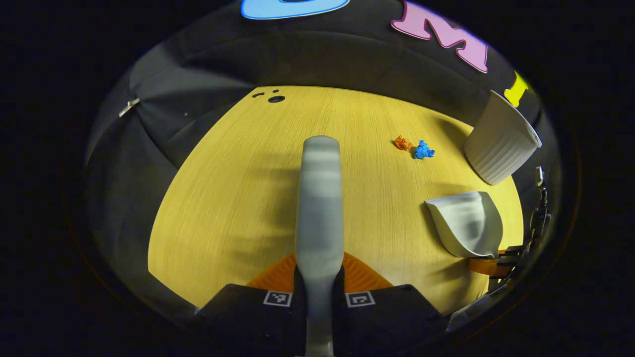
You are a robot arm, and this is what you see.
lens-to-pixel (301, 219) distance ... 116 millimetres
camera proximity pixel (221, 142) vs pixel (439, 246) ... Pixel (439, 246)
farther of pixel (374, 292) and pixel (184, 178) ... Pixel (184, 178)
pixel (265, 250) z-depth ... 195 millimetres
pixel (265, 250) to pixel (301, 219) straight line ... 126 millimetres
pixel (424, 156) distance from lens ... 290 millimetres
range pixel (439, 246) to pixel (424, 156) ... 215 millimetres
